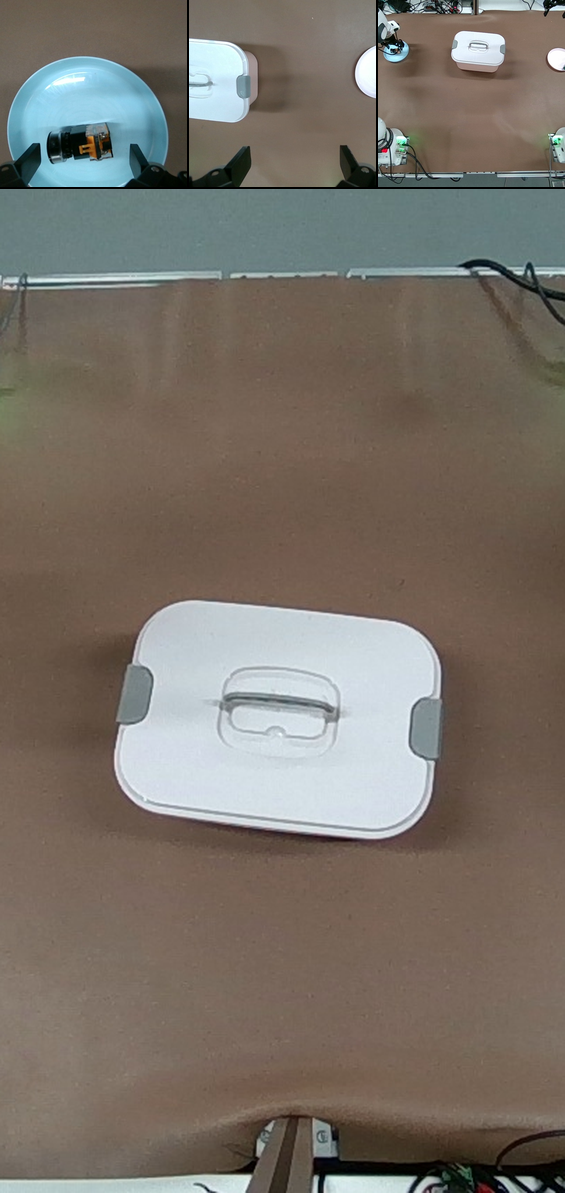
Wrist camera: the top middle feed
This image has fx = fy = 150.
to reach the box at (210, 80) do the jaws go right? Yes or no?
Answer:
no
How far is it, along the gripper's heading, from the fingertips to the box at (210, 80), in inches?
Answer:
Around 11.3 inches forward.
